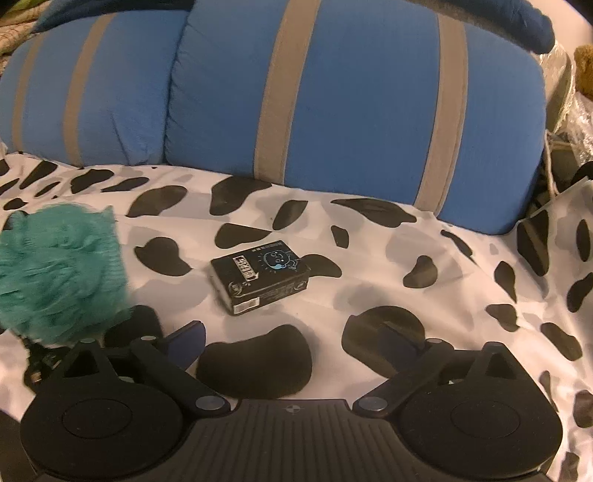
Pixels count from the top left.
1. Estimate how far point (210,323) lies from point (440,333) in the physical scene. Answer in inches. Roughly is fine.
7
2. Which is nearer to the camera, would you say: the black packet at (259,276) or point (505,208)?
black packet at (259,276)
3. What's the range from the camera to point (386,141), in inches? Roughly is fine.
12
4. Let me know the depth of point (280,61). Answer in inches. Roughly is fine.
12
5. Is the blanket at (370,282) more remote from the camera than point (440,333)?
Yes.
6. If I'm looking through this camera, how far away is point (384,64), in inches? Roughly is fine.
11
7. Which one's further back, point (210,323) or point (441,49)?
point (441,49)
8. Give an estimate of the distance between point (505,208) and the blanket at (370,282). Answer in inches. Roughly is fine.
11
